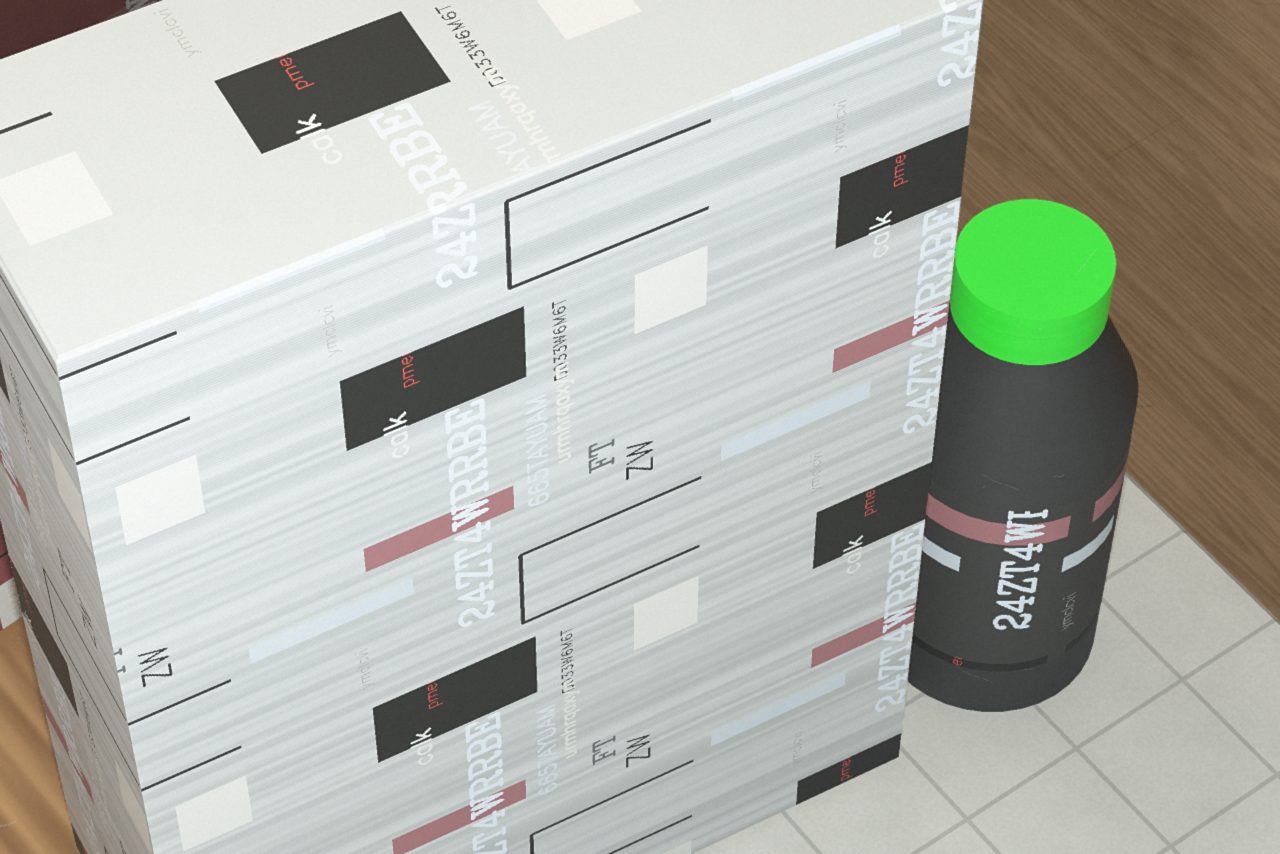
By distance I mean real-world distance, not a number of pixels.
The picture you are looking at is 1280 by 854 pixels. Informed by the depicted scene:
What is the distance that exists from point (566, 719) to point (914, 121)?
142 millimetres

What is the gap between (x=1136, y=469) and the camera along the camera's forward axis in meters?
1.716

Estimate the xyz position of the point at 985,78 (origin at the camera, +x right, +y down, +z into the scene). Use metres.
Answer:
(0.186, -0.188, 1.883)

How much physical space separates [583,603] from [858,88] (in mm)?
117

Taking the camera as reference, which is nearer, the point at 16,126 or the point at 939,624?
the point at 16,126

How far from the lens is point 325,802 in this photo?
622 mm

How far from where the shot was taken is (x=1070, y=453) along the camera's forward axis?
0.664 meters

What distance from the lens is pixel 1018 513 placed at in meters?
0.674

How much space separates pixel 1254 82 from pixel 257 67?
1405 millimetres

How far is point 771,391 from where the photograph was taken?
23.60 inches

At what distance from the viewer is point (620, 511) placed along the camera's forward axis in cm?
60.3

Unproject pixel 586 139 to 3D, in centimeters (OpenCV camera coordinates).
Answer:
(-0.8, -4.4, 52.9)

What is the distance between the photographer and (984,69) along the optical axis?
1.887 meters

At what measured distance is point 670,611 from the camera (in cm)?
63.4

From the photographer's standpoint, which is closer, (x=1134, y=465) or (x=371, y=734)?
(x=371, y=734)

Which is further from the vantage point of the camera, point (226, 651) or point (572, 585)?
point (572, 585)

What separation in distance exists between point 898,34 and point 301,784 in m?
0.174
